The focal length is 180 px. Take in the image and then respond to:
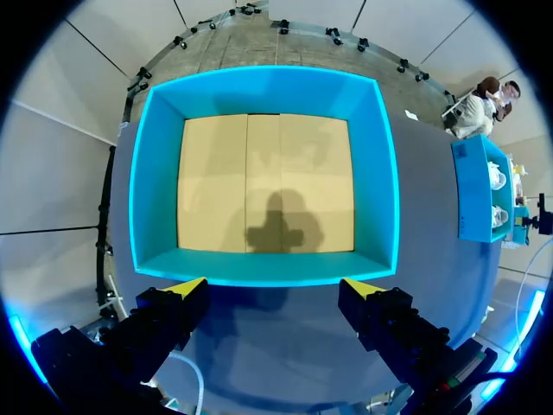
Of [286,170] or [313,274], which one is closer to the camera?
[313,274]

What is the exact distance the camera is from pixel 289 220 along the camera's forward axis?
0.342m

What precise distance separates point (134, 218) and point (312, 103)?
356 millimetres

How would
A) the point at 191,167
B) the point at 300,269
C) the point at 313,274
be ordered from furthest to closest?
1. the point at 191,167
2. the point at 300,269
3. the point at 313,274

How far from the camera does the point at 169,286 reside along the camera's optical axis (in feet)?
1.108

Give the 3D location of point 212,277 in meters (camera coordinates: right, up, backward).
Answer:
(-0.078, -0.081, -0.207)

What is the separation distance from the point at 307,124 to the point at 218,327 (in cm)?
47.9

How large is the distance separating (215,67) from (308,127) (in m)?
1.424

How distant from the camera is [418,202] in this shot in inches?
13.60

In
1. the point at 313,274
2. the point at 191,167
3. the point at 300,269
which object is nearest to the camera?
the point at 313,274

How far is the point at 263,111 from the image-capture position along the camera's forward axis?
329 millimetres

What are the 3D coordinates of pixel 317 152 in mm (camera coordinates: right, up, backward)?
(83, 116, -341)

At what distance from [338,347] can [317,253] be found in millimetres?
270

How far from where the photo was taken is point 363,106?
257mm

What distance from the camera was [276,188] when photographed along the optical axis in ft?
1.119

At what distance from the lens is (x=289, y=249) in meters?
0.342

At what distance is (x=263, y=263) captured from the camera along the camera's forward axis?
0.908 feet

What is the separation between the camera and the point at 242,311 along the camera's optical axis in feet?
1.118

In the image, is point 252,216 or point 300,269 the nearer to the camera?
point 300,269

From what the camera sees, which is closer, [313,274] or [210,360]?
[313,274]

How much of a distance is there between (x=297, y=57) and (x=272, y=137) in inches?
55.74

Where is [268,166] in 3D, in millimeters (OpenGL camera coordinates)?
(-13, 86, -340)

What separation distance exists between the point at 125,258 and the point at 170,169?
27.0 centimetres
